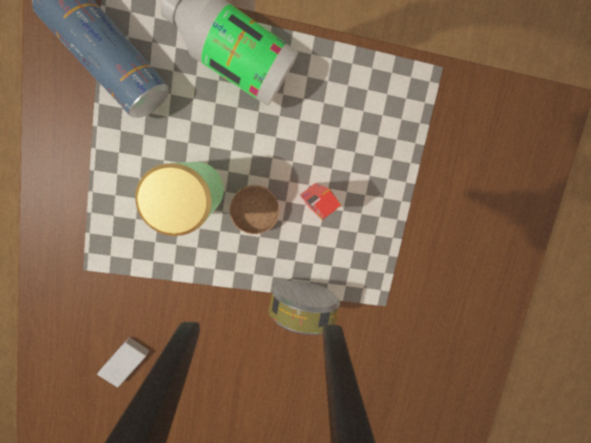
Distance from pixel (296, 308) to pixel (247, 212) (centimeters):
13.6 cm
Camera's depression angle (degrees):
77°
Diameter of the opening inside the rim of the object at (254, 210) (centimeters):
5.8 cm
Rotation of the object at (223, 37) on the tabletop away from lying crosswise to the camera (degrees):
31°
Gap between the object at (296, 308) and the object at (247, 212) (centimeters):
6.9 cm
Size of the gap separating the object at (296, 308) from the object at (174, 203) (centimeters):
12.1 cm
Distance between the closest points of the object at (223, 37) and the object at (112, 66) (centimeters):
4.0 cm
